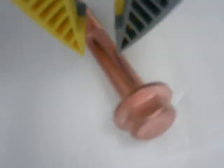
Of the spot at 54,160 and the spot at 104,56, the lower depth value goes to the spot at 104,56.
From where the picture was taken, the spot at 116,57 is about 4.8 inches away.
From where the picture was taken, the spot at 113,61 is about 4.8 inches away.
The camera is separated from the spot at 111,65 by 4.8 inches.
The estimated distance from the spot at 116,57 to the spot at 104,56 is 0.4 inches.
